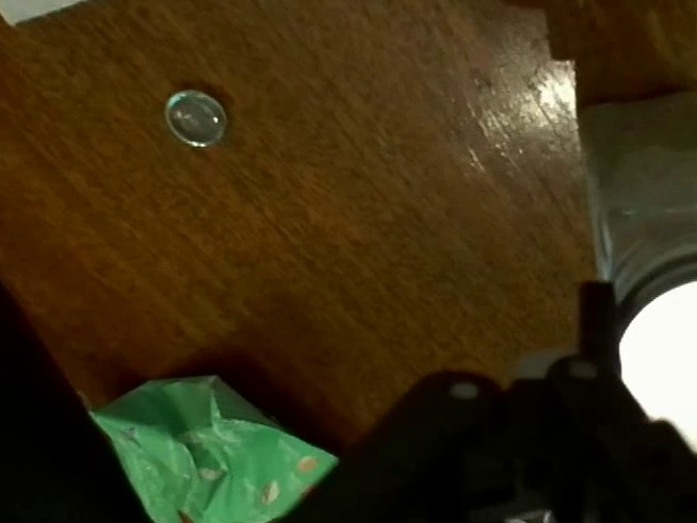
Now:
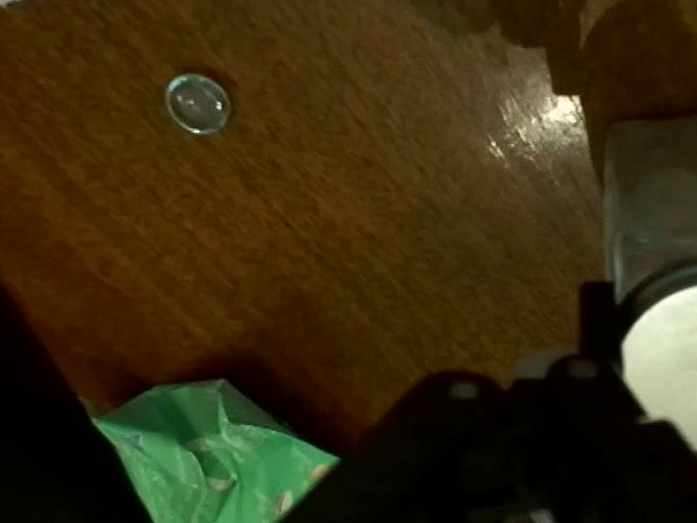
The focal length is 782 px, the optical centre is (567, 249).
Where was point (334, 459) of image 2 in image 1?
[322, 453]
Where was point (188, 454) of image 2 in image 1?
[180, 445]
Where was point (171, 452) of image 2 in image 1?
[164, 444]
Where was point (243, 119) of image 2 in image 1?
[238, 133]
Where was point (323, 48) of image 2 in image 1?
[316, 68]
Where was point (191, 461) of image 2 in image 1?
[183, 452]
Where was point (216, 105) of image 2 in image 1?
[213, 120]
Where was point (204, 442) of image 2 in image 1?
[195, 435]
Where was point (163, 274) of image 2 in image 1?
[159, 275]
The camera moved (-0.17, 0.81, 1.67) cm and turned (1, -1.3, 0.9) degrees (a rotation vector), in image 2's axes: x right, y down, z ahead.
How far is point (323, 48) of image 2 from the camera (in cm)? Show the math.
In image 1: (316, 68)
Lens distortion: small
With the camera's turn undone = (316, 68) rotated by (-1, 1.3, -0.9) degrees = (334, 87)
Shift in y = 87 - 48 = 39 px
Pixels from centre = 87 - 249 = -162 px
Depth = (focal length × move down - pixels from centre × move ahead) / shift = (782 × 0.81 - (-162) × 1.67) / 39 = (633.42 - (-270.54)) / 39 = 903.96 / 39 = 23.2 cm
